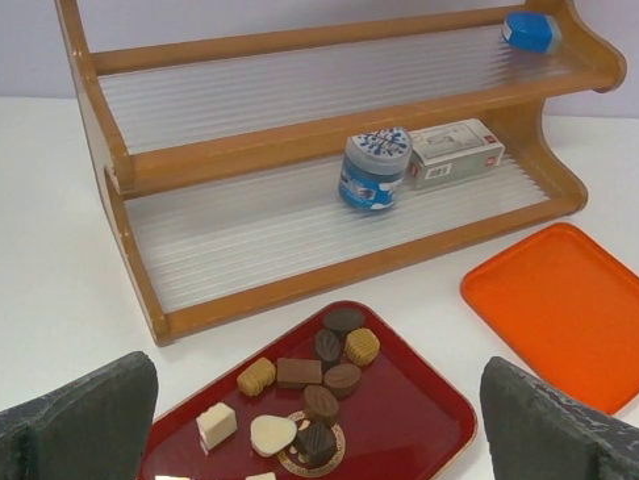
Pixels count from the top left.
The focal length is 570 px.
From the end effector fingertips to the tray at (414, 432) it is 33.1 cm.
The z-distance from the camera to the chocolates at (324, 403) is 44.7 cm.
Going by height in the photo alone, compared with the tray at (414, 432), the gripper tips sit higher.
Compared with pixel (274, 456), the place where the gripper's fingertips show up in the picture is higher.
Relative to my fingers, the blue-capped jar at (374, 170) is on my right.
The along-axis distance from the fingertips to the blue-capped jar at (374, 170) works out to 36.0 cm.
